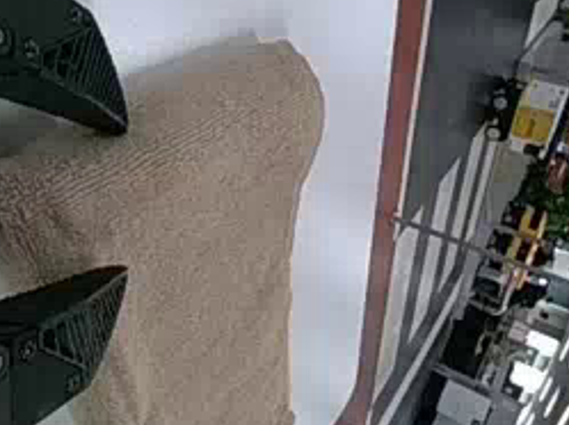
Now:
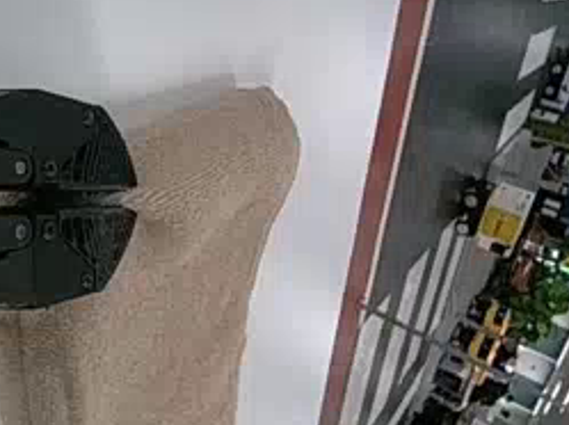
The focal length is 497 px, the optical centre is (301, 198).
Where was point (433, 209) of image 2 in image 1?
[460, 117]
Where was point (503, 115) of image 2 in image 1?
[531, 7]
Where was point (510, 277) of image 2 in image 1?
[544, 181]
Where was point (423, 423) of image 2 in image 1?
[464, 329]
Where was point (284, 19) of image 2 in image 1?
out of view
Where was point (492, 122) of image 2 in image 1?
[519, 17]
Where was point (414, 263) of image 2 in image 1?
[445, 173]
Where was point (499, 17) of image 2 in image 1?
out of view
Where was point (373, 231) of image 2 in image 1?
[401, 142]
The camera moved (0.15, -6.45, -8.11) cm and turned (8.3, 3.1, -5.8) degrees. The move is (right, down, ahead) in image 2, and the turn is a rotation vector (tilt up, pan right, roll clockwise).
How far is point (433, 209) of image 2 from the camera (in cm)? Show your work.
Same point in image 1: (460, 117)
Lens distortion: small
With the camera's turn undone = (460, 117) rotated by (-8.3, -3.1, 5.8) degrees = (433, 205)
Shift in y = 205 − 209 = -4 px, too small to triangulate
Depth ≈ 469.7 cm
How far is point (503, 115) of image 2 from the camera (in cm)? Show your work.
Same point in image 1: (531, 7)
Lens distortion: small
With the camera's turn undone = (531, 7) rotated by (-8.3, -3.1, 5.8) degrees = (504, 110)
Shift in y = 110 − 115 = -5 px, too small to triangulate
Depth ≈ 619.3 cm
